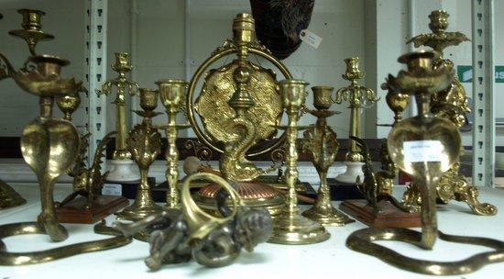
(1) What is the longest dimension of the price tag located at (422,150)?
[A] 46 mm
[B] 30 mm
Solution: A
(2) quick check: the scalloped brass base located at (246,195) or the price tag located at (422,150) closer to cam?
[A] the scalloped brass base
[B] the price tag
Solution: B
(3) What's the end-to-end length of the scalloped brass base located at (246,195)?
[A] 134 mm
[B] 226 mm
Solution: A
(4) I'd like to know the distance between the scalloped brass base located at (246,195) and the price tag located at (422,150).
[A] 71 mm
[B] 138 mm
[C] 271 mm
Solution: C
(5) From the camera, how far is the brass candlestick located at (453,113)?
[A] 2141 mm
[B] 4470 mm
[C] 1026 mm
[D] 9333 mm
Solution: C
